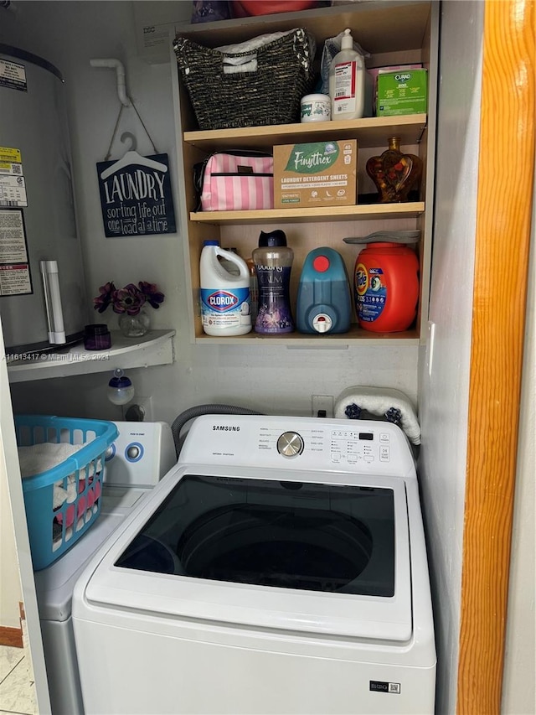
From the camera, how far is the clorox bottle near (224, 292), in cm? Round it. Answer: 184 centimeters
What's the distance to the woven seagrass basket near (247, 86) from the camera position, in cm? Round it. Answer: 170 centimeters
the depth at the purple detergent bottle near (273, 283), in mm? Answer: 1882 millimeters
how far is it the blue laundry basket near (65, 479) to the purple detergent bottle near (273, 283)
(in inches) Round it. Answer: 28 inches
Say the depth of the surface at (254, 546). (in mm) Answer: 1606 millimeters
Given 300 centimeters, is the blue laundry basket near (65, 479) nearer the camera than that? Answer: Yes
